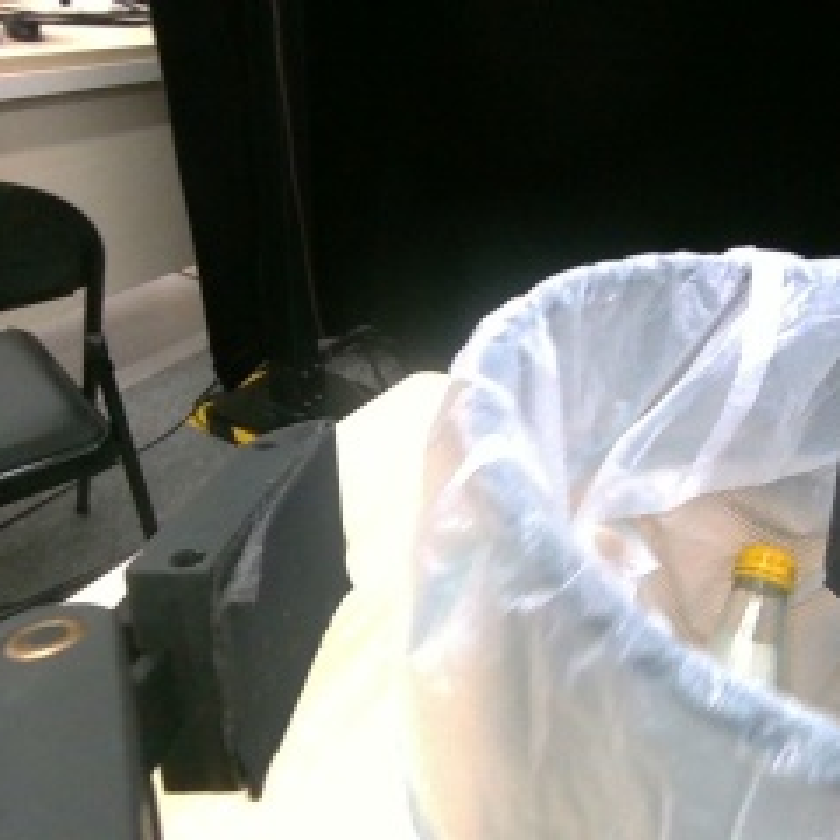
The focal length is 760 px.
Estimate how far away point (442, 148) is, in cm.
152.4
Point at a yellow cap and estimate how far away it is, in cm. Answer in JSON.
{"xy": [764, 561], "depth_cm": 35.6}
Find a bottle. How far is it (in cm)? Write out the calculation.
Position in the image: (747, 638)
Endpoints: (723, 610), (786, 618)
Apparent span = √((786 - 723)² + (618 - 610)²) = 64 px
Actual span ≈ 2.8 cm
Depth = focal length · actual span / apparent span = 760 · 2.8 / 64 = 33.2 cm
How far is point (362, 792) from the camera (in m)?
0.39
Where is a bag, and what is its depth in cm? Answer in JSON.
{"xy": [659, 383], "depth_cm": 30.5}
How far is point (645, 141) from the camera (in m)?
1.32
